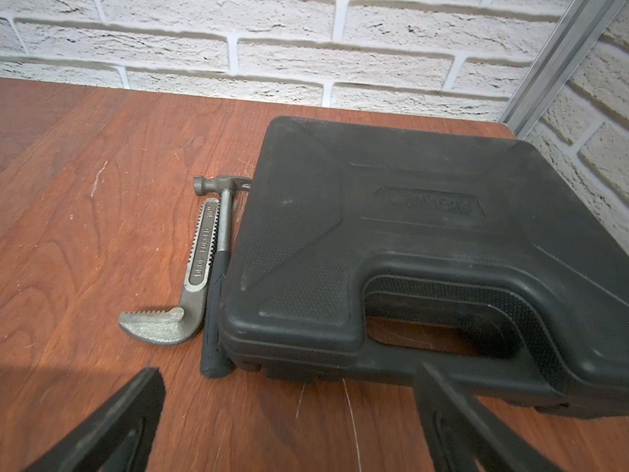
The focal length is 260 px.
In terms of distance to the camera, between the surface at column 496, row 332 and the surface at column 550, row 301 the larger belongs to the surface at column 496, row 332.
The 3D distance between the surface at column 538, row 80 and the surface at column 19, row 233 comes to 55.7 centimetres.
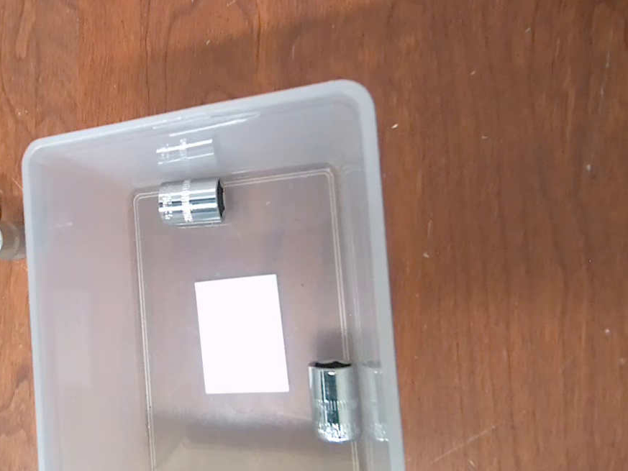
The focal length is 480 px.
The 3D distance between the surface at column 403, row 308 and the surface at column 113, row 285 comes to 11.6 centimetres.
